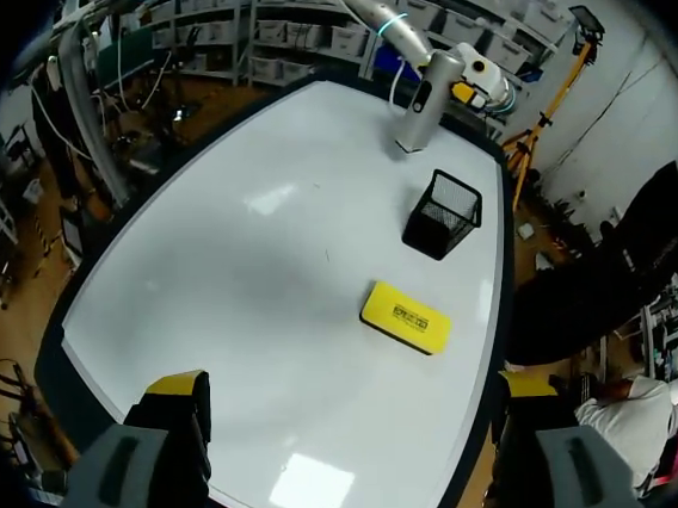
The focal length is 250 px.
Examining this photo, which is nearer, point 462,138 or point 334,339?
point 334,339

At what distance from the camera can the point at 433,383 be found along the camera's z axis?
265 millimetres

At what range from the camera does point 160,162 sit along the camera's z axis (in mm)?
927

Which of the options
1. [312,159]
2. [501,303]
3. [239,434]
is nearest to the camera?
[239,434]

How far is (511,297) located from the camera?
1.151 ft

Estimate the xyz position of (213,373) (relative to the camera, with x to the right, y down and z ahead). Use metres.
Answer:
(-0.142, 0.130, 0.232)

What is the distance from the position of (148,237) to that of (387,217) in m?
0.371

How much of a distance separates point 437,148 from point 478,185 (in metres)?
0.131

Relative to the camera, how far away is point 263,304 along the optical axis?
0.284 metres

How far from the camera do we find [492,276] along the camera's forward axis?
1.198 feet

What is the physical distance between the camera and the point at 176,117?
167.6 centimetres

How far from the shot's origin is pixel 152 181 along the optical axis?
0.349 m

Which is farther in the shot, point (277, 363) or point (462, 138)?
point (462, 138)

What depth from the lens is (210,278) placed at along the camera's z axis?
0.287m

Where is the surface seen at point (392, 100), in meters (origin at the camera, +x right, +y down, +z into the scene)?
(0.140, -0.424, 0.590)

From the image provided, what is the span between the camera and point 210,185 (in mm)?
362

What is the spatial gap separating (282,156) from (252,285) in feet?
0.806

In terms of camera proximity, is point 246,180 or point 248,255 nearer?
point 248,255

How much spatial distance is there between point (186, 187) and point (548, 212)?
296.5 centimetres

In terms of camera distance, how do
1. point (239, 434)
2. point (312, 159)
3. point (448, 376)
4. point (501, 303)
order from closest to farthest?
point (239, 434)
point (448, 376)
point (501, 303)
point (312, 159)

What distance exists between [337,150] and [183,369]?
1.416ft

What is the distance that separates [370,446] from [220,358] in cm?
19.6

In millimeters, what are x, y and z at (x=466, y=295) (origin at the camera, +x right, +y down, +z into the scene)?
(189, 60, 337)
